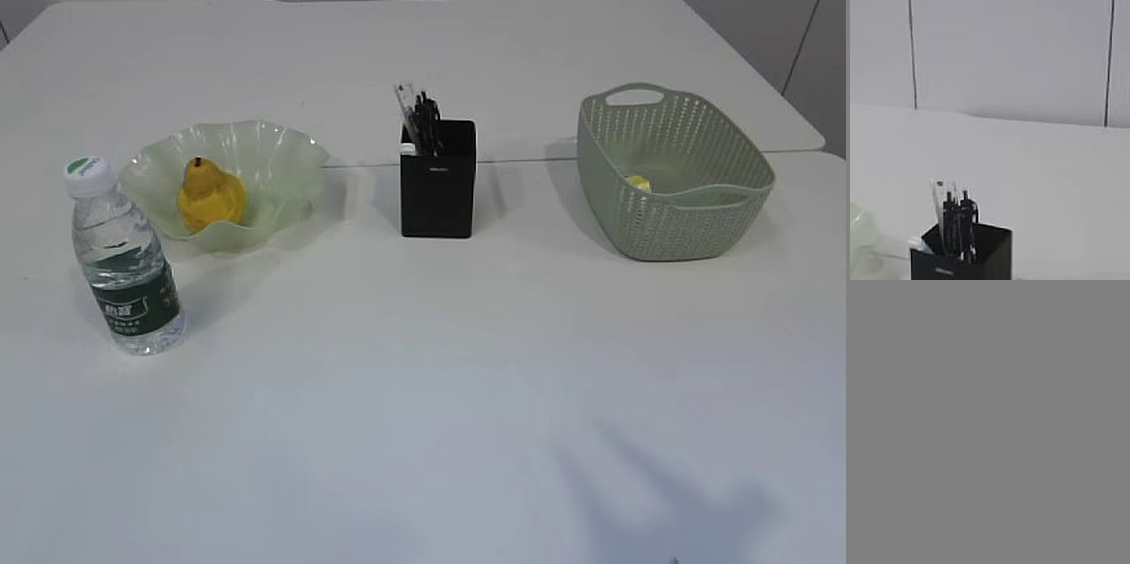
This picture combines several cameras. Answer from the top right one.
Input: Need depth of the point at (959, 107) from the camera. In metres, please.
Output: 1.352 m.
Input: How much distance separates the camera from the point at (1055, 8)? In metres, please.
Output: 1.202 m.
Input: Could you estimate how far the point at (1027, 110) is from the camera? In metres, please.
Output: 1.296 m.
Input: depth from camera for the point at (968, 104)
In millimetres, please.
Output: 1342 mm.
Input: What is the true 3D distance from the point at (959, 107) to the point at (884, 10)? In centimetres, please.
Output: 25.6 cm.
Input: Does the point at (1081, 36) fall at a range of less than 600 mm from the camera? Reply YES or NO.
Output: NO.
